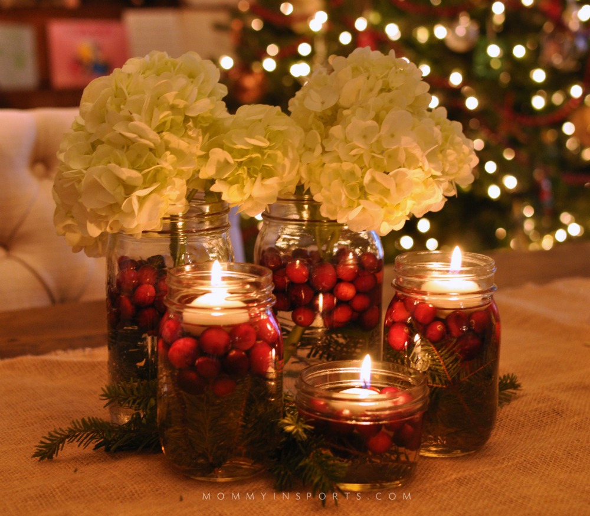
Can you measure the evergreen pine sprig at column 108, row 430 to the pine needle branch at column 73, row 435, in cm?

2.6 cm

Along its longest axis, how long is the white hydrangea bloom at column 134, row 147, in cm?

16.2 cm

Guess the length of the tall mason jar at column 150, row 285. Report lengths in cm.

18.1 cm

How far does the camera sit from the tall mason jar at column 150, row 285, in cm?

83.5 cm

